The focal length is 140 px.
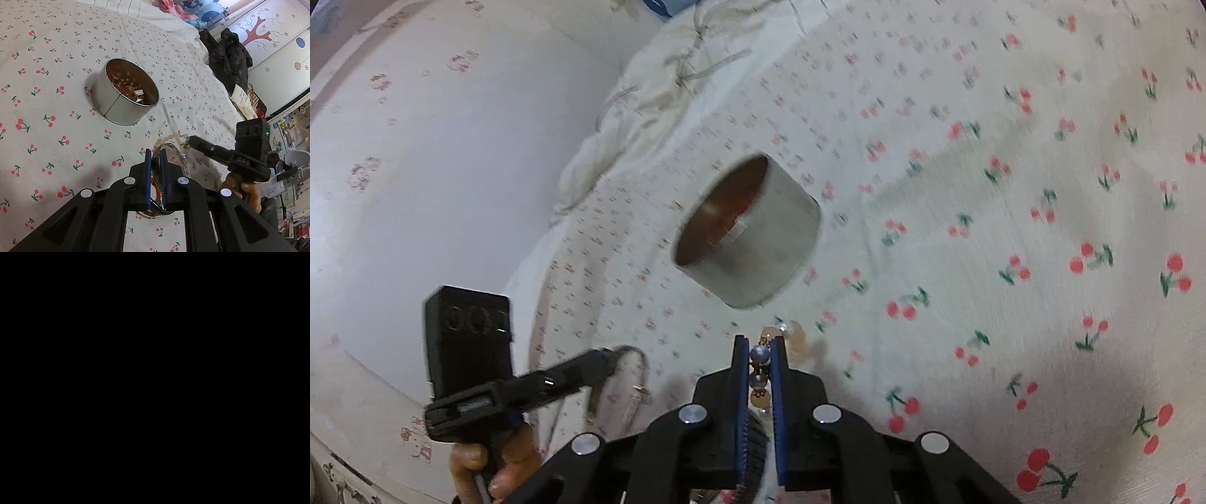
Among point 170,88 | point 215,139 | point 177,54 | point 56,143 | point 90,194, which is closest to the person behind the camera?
point 90,194

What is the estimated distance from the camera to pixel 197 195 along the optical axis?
0.221 ft

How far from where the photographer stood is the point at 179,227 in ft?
0.538

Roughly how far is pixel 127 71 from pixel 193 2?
1223 millimetres

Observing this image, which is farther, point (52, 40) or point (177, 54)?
point (177, 54)

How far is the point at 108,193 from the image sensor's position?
6.8 cm

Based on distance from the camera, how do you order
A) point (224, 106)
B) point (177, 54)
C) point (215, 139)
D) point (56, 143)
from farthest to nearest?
point (224, 106)
point (177, 54)
point (215, 139)
point (56, 143)

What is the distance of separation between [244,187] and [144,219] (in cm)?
18.3

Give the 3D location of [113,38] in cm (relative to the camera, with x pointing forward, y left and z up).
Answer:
(28.2, 10.2, 21.3)

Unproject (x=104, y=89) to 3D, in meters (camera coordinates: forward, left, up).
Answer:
(0.163, 0.063, 0.045)

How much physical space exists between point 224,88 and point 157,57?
60.0 centimetres

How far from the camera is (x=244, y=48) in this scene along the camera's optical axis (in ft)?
3.183

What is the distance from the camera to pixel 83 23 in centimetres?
22.3

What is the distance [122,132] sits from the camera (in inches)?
7.60

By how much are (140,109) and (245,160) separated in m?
0.171

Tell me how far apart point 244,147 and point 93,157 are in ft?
0.856

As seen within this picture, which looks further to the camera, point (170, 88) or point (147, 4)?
point (147, 4)

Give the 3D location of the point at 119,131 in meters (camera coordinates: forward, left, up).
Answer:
(0.191, 0.049, -0.008)

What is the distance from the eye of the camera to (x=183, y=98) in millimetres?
347

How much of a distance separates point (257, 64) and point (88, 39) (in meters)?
1.612

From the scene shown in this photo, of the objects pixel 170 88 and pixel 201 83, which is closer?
pixel 170 88

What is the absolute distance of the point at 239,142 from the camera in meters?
0.254

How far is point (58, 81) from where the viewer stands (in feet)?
0.479
